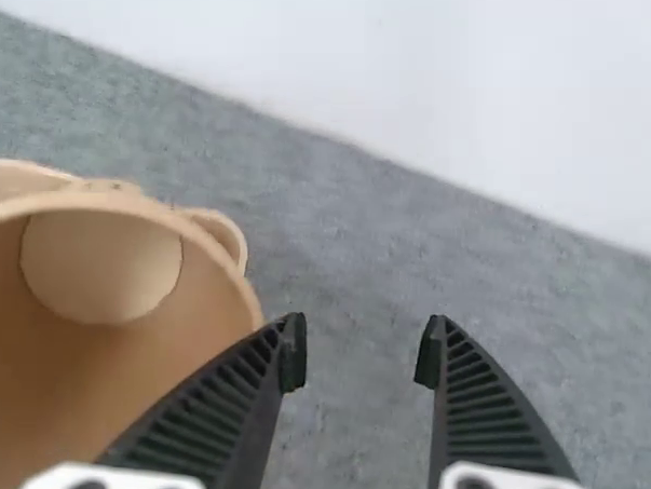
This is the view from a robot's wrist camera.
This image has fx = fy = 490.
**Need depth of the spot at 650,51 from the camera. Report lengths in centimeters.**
33.9 cm

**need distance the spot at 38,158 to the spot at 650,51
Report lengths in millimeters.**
437 mm

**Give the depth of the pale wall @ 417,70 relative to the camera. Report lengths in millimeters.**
381 mm

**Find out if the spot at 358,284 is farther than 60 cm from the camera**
No

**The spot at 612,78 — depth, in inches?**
14.2 in

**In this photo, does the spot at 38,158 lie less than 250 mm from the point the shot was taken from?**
No

